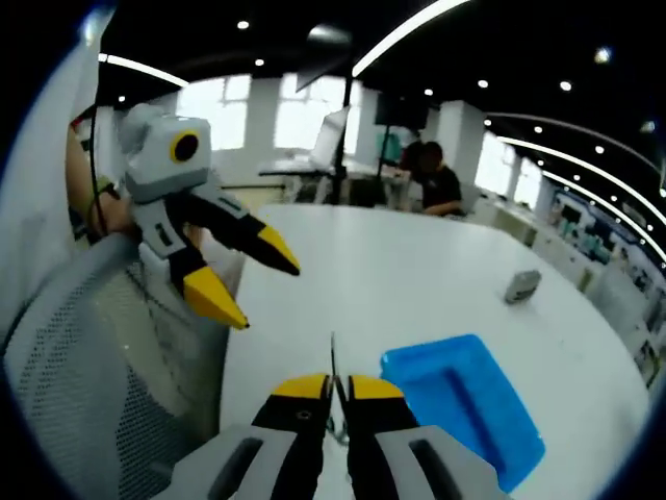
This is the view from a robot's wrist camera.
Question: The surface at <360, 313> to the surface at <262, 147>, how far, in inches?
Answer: 167.2 in

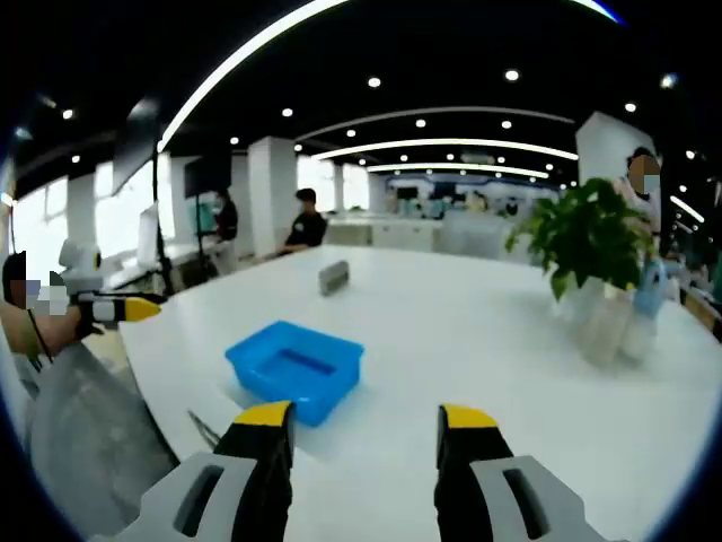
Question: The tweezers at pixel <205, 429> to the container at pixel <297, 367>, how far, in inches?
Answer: 6.7 in

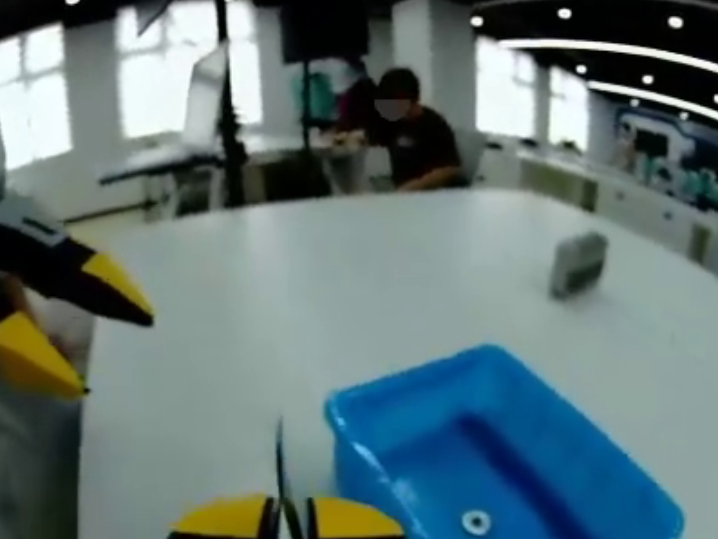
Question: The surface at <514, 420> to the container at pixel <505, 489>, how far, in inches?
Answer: 1.7 in

